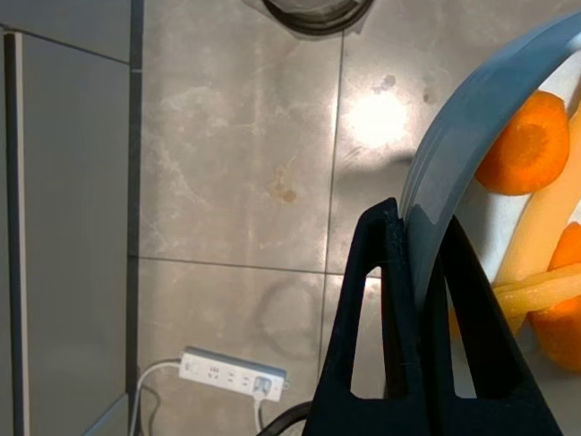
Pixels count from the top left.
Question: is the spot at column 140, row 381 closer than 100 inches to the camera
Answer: yes

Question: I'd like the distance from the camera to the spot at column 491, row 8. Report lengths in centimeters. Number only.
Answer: 103.9

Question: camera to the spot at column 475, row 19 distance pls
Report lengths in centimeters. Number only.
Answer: 104.5

